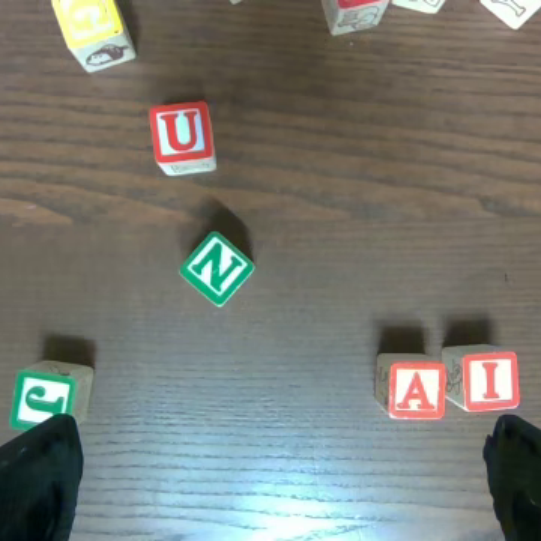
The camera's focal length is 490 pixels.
The cube @ (481, 365) closer than 41cm to the fingertips?
A) No
B) Yes
B) Yes
Euclidean distance, fingertips → the yellow block @ (87, 27)?
A) 24.2cm
B) 35.2cm
C) 16.7cm
A) 24.2cm
